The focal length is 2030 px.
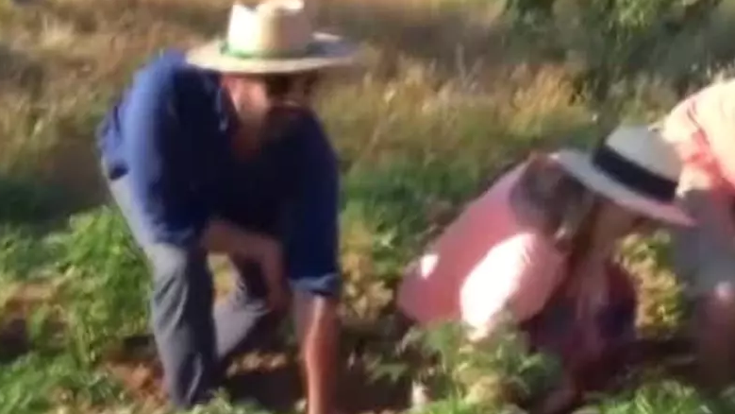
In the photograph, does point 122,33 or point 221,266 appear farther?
point 122,33

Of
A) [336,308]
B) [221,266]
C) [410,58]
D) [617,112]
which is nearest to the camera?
[336,308]

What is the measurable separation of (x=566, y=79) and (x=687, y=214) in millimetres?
2486

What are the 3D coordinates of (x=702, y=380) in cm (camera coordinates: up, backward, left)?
(-42, -493, -81)

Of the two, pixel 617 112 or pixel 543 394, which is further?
pixel 617 112

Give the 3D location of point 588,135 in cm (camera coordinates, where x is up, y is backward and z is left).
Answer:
(23, -663, -72)

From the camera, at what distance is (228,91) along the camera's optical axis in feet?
14.7

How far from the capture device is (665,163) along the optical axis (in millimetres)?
4715

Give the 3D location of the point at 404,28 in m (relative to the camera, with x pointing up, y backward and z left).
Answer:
(0.77, -8.86, -0.16)

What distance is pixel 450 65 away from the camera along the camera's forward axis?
324 inches

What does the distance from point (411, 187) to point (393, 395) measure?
1230 mm

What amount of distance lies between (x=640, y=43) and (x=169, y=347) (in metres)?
2.47

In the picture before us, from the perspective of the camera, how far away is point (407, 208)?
5767mm

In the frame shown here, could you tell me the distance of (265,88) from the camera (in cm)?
439

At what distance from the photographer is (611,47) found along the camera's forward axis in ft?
21.3

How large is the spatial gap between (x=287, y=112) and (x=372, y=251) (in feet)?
3.43

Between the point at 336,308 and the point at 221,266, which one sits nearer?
the point at 336,308

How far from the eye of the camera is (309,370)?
4.50 metres

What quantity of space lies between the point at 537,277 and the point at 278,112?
2.21 ft

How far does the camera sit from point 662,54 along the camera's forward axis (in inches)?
263

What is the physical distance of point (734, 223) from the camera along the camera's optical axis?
481 cm

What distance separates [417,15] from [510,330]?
490cm

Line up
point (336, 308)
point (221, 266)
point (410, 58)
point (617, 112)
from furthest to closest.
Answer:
point (410, 58) → point (617, 112) → point (221, 266) → point (336, 308)
